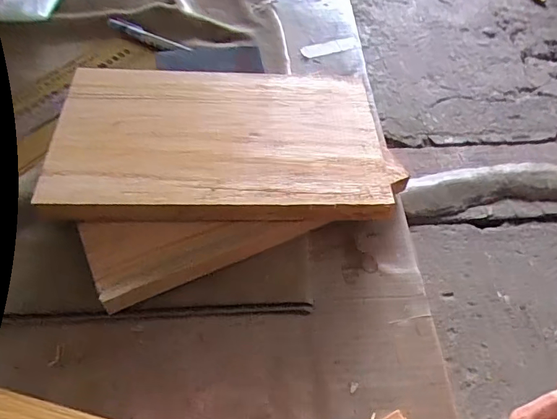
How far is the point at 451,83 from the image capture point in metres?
1.638

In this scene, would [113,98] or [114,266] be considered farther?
[113,98]

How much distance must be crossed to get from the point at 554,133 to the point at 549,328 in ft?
2.467

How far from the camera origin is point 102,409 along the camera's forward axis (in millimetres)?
282

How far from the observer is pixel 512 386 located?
1043mm

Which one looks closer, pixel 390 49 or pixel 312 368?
pixel 312 368

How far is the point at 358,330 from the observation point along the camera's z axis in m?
0.314

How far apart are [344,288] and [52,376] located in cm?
20.8

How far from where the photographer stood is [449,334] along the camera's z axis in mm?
1106

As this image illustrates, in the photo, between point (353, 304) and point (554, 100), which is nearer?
point (353, 304)

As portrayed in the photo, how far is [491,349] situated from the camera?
109.3 centimetres

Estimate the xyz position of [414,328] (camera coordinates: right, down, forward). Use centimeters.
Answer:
(9.7, 8.5, 31.7)

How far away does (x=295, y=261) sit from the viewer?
0.339m

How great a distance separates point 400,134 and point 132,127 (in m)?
1.242

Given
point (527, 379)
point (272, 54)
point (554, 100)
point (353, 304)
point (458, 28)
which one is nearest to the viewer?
point (353, 304)

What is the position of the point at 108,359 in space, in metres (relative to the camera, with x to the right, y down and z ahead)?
(-0.113, 0.100, 0.296)

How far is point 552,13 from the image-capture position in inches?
76.23

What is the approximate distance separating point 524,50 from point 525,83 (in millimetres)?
211

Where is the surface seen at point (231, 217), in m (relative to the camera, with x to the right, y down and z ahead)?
(-0.034, 0.006, 0.322)

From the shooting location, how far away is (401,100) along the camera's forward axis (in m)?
1.561

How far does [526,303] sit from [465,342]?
227 mm

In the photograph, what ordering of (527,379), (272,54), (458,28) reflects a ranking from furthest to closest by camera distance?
(458,28)
(527,379)
(272,54)

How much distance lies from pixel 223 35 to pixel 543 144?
1403 millimetres
